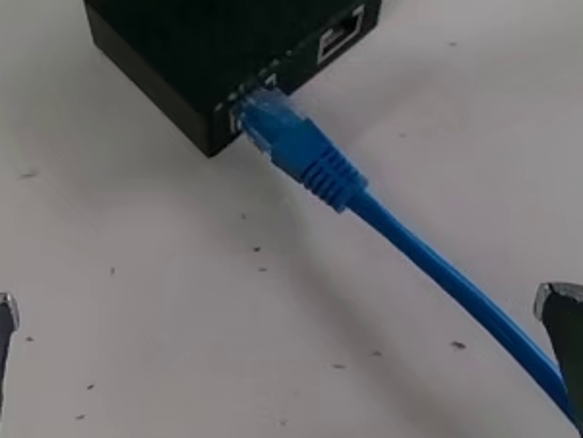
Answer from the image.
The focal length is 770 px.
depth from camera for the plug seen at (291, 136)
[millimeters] 170 millimeters.
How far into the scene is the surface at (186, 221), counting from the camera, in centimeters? 17.7 centimeters.
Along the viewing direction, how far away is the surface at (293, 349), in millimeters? 167 millimeters.
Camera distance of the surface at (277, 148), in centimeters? 17.1 centimeters.
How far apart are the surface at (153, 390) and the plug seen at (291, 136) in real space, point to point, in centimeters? 6.3 centimeters.
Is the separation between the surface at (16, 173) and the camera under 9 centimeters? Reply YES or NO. NO.
